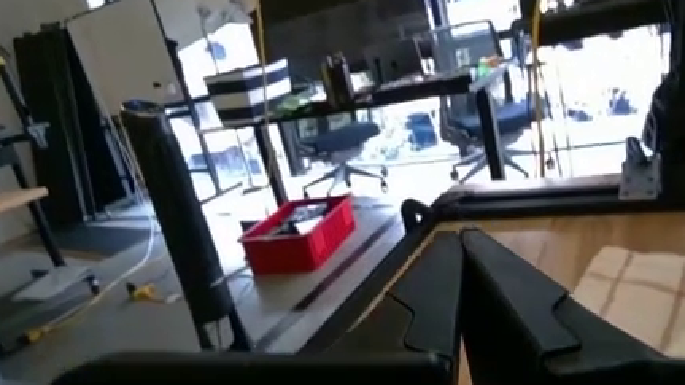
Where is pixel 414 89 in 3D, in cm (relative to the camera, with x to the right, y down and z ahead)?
(32.2, -45.8, 226.1)

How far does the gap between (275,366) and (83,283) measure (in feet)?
12.191

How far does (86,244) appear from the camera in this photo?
438.4cm

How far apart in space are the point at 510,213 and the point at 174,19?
383.5 centimetres

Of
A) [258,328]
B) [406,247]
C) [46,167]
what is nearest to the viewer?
[406,247]

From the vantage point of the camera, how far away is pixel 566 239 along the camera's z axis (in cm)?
67.2

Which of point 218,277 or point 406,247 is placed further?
point 218,277

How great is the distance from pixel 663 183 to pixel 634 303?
0.841ft

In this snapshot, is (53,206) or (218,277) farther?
(53,206)

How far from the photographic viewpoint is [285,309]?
252.0 cm

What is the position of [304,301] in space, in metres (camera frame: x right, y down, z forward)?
(-0.175, 0.520, 2.534)

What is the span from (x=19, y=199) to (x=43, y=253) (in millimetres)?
2316

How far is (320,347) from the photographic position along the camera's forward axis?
1.926 ft

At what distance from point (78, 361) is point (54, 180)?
2.813m

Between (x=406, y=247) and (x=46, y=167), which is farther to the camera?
(x=46, y=167)

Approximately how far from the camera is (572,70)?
3.130 m

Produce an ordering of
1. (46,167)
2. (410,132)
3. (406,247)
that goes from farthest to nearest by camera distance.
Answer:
(46,167), (410,132), (406,247)

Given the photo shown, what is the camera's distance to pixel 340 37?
3.534 meters

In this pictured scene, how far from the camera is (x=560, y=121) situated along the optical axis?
3.253 metres

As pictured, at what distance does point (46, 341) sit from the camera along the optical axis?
2925mm

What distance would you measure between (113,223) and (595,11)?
4.519 metres

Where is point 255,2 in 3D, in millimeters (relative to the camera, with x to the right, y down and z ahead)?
(-598, -1315, 3576)

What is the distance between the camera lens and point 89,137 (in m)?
4.747
